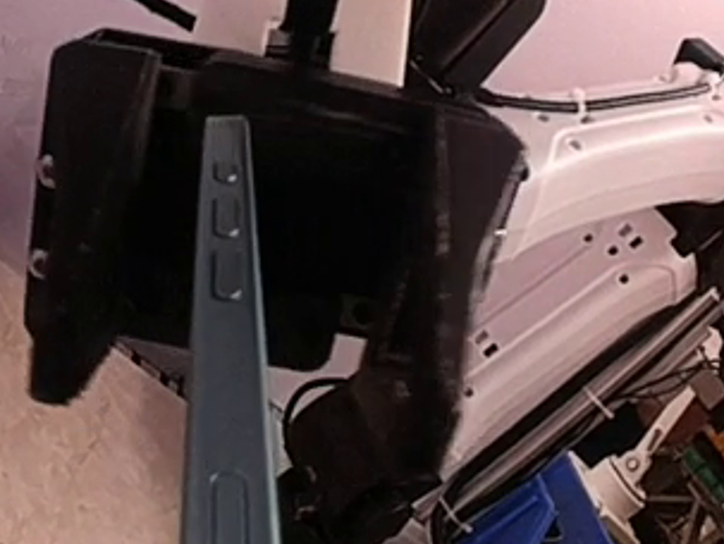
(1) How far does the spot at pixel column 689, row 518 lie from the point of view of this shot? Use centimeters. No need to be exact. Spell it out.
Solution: Three hundred seventy-three centimetres
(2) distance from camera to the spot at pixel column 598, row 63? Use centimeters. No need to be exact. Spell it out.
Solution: Sixty-four centimetres
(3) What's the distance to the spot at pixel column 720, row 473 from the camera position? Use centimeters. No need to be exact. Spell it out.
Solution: Three hundred seventy-five centimetres
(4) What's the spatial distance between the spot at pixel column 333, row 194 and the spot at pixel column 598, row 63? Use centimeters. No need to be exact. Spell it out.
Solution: Fifty-two centimetres
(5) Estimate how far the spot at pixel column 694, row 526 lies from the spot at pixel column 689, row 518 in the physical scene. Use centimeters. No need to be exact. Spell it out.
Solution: Five centimetres
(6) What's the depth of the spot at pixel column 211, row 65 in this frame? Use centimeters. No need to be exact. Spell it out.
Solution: Eighteen centimetres
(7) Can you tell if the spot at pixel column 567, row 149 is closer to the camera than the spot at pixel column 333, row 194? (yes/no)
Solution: No
